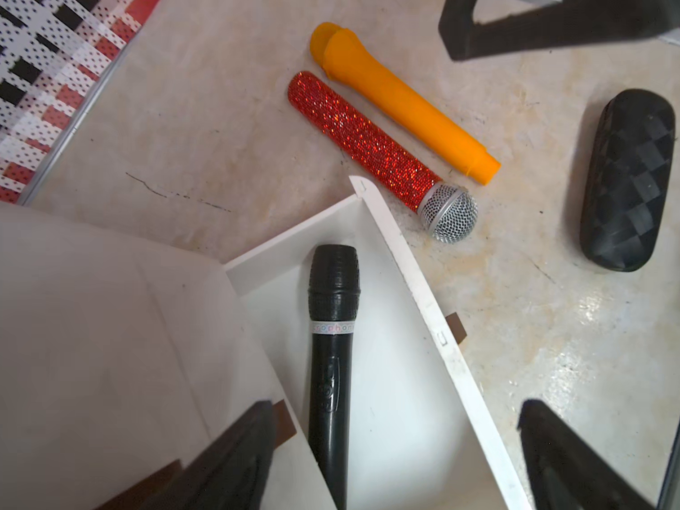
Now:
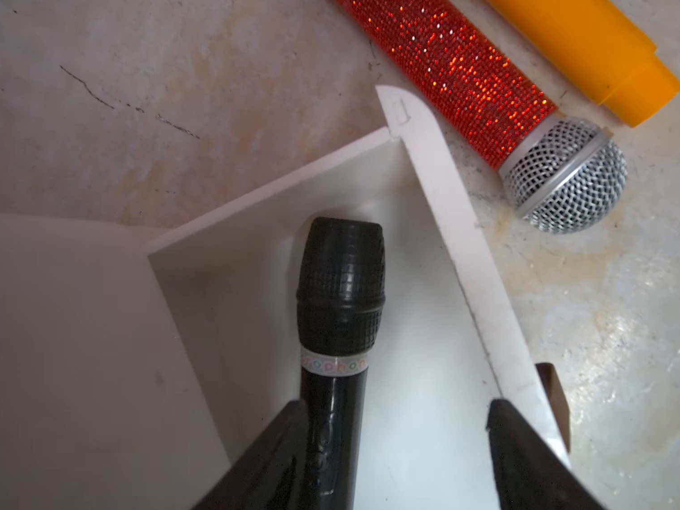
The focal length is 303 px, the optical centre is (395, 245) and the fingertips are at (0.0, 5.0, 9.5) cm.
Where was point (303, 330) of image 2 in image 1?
[313, 311]
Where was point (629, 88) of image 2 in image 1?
[476, 167]
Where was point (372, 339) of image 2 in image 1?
[355, 313]
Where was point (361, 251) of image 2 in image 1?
[345, 260]
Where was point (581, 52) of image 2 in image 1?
[451, 151]
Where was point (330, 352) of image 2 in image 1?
[331, 319]
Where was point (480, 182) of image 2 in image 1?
[411, 222]
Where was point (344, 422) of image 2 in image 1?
[340, 365]
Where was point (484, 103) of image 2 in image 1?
[404, 178]
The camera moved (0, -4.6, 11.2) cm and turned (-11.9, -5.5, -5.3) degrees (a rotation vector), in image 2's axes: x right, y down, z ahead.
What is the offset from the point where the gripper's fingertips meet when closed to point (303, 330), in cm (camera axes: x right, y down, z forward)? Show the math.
Same point in image 1: (313, 311)
Lens distortion: small
With the camera's turn undone = (313, 311) rotated by (11.9, 5.5, 5.3) degrees = (342, 240)
Parallax in y = 240 - 330 = -90 px
Pixels from centre = 240 - 245 = -5 px
Depth = (focal length · move down - pixels from centre · move ahead) / parallax = (303 · (-4.6) - (-5) · 11.2) / (-90) = (-1393.8 - (-56)) / (-90) = -1337.8 / (-90) = 14.9 cm
Right of the camera ≈ -4.5 cm
Down from the camera ≈ 3.9 cm
Offset = (right, down, depth) - fingertips = (-4.5, 3.9, 14.9) - (0.0, 5.0, 9.5) = (-4.5, -1.1, 5.4) cm
Between the fingers? no
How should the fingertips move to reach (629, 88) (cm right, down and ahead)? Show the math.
Same point in image 1: (476, 167)
Lens distortion: small
With the camera's turn undone = (476, 167) rotated by (11.9, 5.5, 5.3) degrees = (527, 101)
Parallax in x = 527 - 629 = -102 px
Pixels from centre = 527 - 395 = 132 px
Depth = (focal length · move right - pixels from centre · move ahead) / parallax = (303 · 0 - 132 · 11.2) / (-102) = (0 - 1478.4) / (-102) = -1478.4 / (-102) = 14.5 cm
Right of the camera ≈ 11.2 cm
Down from the camera ≈ -7.1 cm
Offset = (right, down, depth) - fingertips = (11.2, -7.1, 14.5) - (0.0, 5.0, 9.5) = (11.2, -12.1, 5.0) cm
Between the fingers? no
